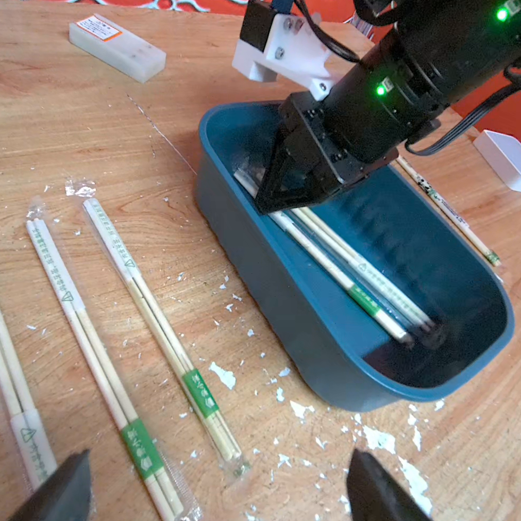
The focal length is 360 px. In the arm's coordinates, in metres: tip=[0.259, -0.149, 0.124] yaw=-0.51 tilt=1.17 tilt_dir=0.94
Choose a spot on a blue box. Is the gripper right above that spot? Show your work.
Blue box: pixel (353, 364)
Going straight down, the gripper lands at: (156, 520)
Gap right in the picture ≈ 0.086 m
Gap up in the picture ≈ 0.059 m
Picture right, in the arm's axes = (cos(yaw), sin(yaw)) = (cos(-0.51), sin(-0.51)) = (0.873, -0.488)
Picture up, in the arm's axes = (-sin(yaw), cos(yaw)) = (0.488, 0.873)
Move = gap right · picture right + gap up · picture up = 0.086 · (0.873, -0.488) + 0.059 · (0.488, 0.873) = (0.104, 0.010) m
Goal = tip + move = (0.259, -0.149) + (0.104, 0.010) = (0.363, -0.139) m
Distance to move = √(0.104² + 0.010²) = 0.104 m
Lined up (within 0.02 m)? 0.104 ≥ 0.02, so no
